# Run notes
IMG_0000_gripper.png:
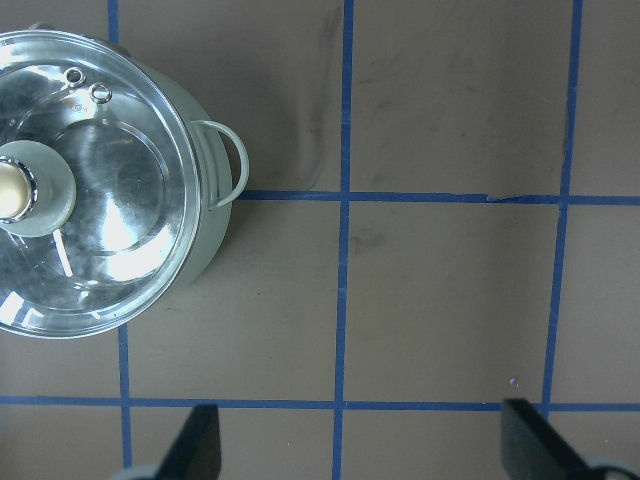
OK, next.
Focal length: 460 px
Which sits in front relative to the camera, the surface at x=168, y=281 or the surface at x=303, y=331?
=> The surface at x=168, y=281
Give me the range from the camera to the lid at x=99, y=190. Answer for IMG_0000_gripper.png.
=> 421 mm
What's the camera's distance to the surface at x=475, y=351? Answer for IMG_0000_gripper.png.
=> 523 mm
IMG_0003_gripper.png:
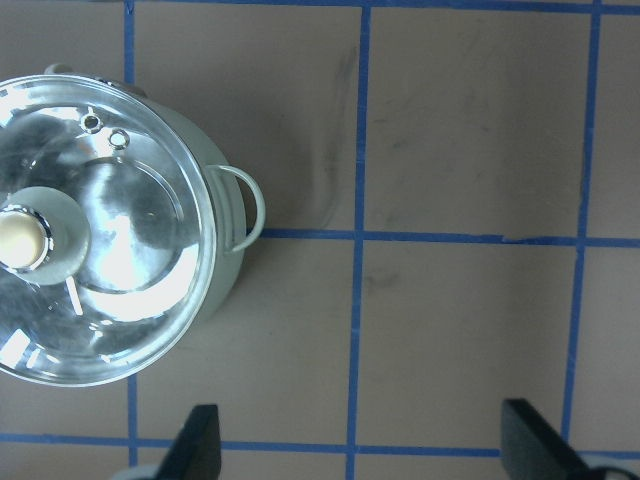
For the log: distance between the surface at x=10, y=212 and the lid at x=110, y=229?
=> 120 mm
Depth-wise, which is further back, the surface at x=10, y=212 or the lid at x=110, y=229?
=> The lid at x=110, y=229
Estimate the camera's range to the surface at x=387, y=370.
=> 507 mm
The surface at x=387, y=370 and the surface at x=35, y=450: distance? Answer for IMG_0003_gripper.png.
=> 408 mm
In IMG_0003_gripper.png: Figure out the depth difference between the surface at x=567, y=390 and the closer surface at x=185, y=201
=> 93 mm
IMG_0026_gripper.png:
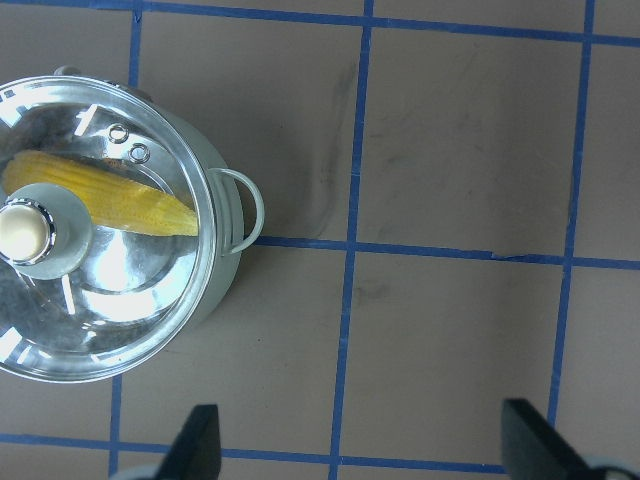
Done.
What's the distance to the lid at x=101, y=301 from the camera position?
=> 431 mm
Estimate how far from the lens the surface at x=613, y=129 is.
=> 498 mm
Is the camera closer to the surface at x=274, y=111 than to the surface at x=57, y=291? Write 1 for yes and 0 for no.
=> 0
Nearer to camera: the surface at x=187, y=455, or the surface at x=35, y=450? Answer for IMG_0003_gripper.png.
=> The surface at x=187, y=455
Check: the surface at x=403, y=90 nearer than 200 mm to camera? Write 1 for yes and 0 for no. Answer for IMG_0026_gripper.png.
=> 0
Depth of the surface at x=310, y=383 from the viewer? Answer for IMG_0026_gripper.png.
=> 511 mm
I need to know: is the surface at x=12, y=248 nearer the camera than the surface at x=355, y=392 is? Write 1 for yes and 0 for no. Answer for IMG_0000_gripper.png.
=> 1
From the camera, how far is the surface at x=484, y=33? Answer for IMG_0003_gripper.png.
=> 472 mm
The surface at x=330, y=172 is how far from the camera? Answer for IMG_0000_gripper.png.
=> 495 mm
